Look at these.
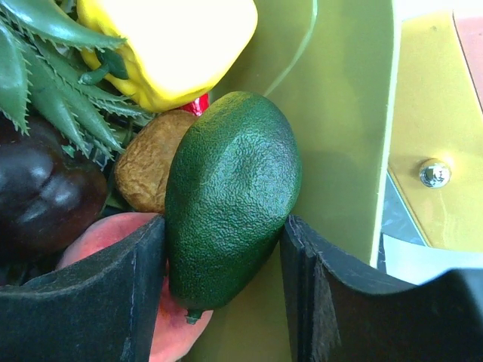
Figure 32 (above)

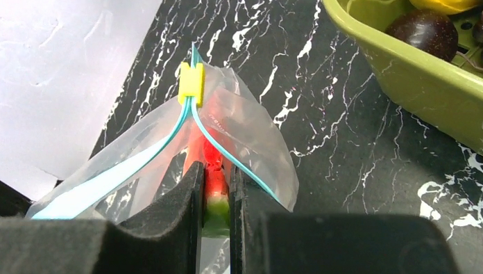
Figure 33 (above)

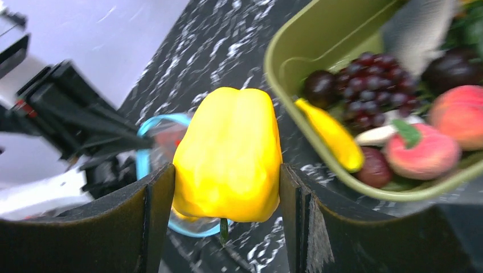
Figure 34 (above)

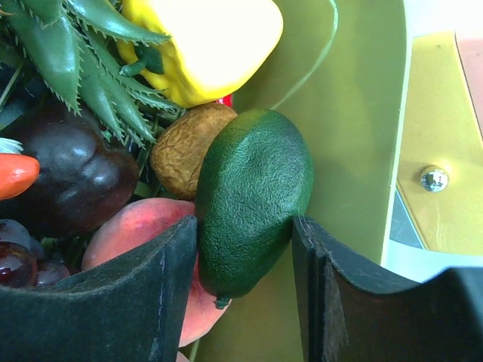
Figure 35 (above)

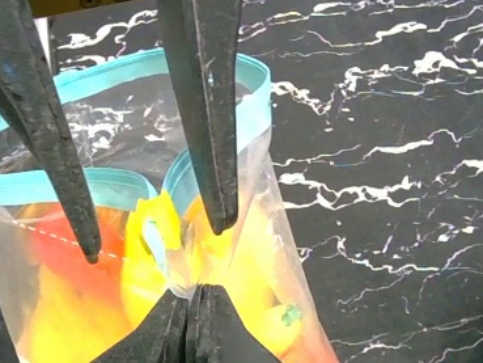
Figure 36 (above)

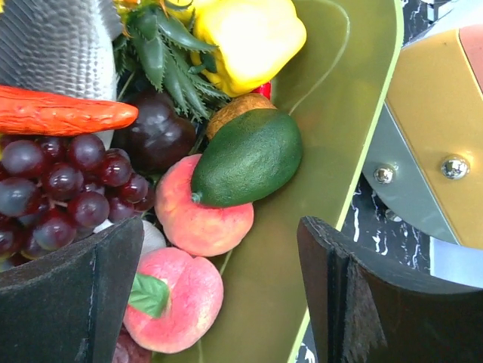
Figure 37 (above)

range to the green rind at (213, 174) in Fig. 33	5.0 inches
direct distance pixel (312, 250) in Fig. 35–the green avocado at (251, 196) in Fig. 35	1.6 inches
